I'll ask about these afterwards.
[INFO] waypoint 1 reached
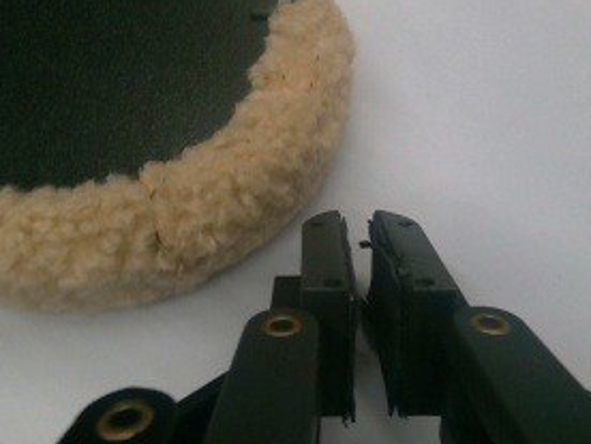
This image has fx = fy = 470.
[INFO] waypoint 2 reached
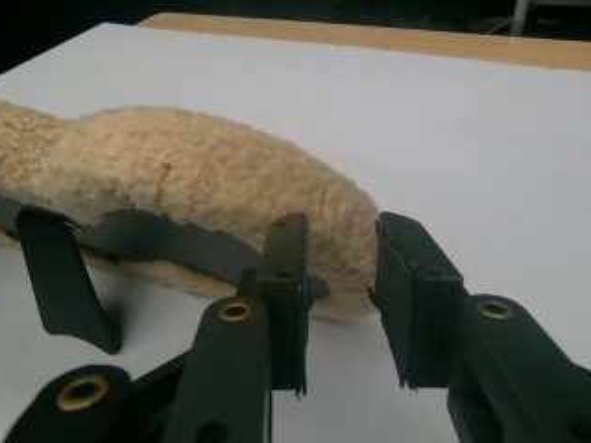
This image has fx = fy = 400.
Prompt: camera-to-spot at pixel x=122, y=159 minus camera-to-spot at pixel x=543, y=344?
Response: Looks like 6.6 centimetres.

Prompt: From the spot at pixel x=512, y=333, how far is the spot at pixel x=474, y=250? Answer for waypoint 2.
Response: They're about 16.5 centimetres apart.

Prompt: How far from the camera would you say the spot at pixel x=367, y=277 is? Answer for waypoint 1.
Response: Maybe 9.8 centimetres.

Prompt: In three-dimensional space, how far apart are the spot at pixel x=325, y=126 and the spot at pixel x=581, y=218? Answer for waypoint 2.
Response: About 18.3 centimetres apart.

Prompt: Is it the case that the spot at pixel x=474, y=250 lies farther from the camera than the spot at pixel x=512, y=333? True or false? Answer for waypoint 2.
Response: true

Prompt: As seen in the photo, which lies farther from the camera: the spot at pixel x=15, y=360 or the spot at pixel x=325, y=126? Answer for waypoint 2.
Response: The more distant is the spot at pixel x=325, y=126.

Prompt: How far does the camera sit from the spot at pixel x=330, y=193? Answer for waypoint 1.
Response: Roughly 12.6 centimetres from the viewpoint.

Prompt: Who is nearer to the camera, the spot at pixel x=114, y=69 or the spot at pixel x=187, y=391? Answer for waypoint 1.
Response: That would be the spot at pixel x=187, y=391.

